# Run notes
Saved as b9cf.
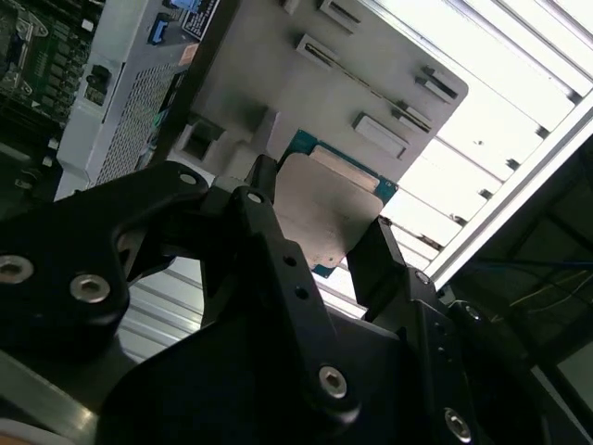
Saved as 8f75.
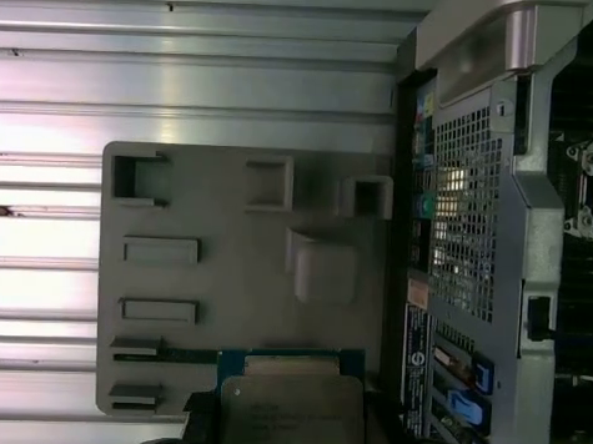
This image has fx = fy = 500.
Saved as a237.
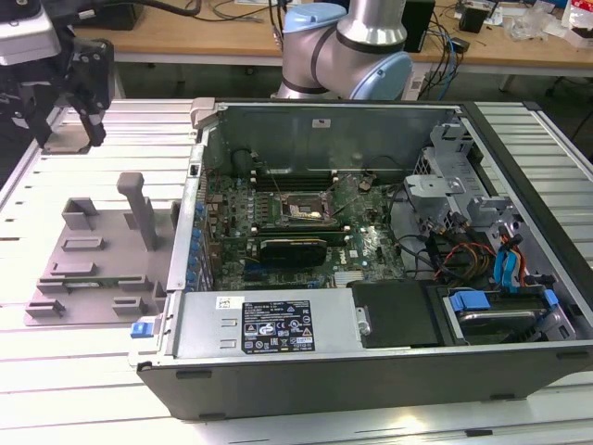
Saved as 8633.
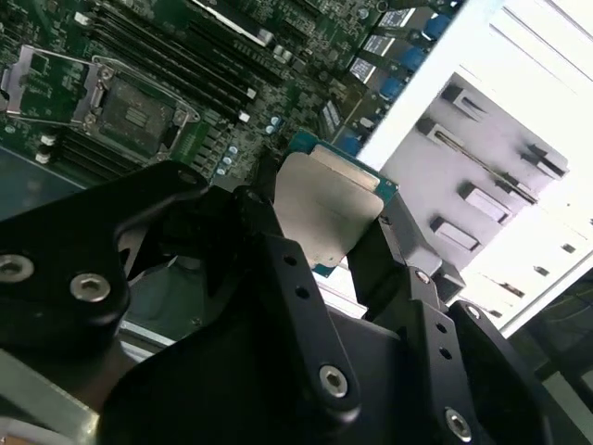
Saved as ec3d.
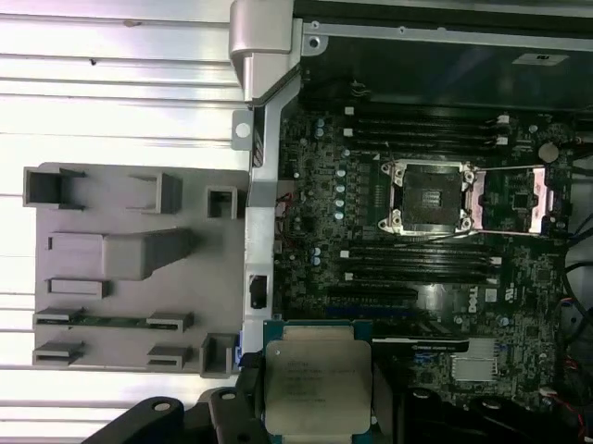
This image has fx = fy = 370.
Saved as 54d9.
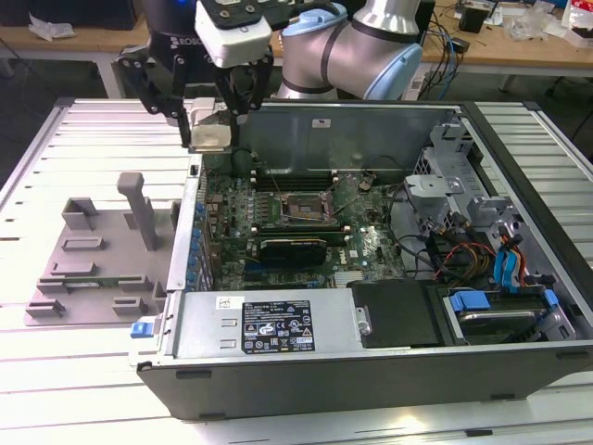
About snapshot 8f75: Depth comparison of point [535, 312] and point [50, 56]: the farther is point [50, 56].
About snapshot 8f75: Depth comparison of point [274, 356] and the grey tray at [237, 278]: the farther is the grey tray at [237, 278].
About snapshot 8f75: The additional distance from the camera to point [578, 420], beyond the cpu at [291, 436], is 24.6 cm.
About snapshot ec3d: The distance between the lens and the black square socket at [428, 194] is 36.2 cm.
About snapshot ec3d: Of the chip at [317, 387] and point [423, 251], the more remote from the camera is point [423, 251].
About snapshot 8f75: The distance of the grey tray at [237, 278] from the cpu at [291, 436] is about 23.6 cm.
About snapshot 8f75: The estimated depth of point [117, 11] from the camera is 36.1 cm.
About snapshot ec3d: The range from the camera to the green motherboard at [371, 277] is 36.5 cm.
